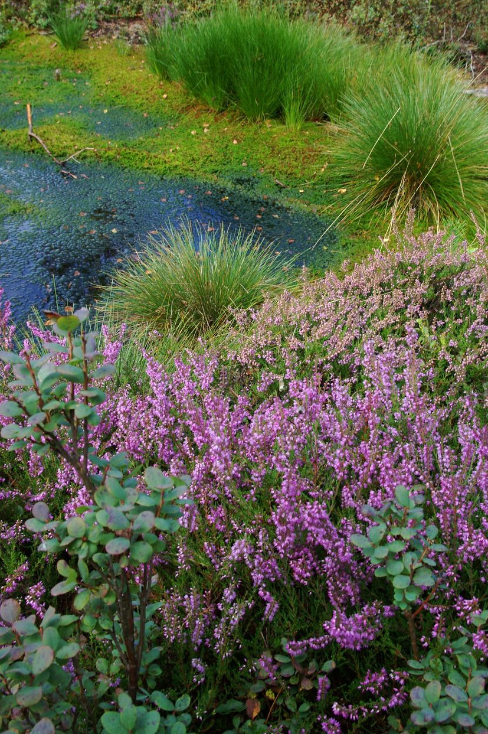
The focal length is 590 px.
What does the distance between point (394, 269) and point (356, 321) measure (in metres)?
0.63

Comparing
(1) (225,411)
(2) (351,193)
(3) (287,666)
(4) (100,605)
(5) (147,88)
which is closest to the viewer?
(4) (100,605)

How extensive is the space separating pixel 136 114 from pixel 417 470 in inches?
205

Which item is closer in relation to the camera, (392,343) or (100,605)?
(100,605)

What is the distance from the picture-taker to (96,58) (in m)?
6.78

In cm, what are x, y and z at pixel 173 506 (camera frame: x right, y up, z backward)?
(-11, -22, -95)

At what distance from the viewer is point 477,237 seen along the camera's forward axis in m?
2.92

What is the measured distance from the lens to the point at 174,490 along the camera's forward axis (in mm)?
954

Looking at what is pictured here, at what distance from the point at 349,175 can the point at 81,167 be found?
85.6 inches

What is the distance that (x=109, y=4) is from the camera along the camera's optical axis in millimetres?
7456

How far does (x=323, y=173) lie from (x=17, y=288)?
2708 millimetres

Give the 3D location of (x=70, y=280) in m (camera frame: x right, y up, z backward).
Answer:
(-1.05, 0.52, -3.58)

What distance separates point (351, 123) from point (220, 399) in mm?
3707

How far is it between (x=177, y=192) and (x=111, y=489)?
13.3 ft

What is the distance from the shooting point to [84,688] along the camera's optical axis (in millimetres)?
1159

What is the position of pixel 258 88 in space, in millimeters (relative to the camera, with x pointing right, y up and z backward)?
(131, 2581, -5412)

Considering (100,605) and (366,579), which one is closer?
(100,605)

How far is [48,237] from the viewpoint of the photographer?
393cm

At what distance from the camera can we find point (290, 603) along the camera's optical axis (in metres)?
1.46

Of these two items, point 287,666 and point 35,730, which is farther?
point 287,666

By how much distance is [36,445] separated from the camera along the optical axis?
992 millimetres

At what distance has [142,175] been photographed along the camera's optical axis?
4783 mm

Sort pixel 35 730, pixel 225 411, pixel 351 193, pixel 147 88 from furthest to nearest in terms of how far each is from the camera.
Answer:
pixel 147 88 → pixel 351 193 → pixel 225 411 → pixel 35 730
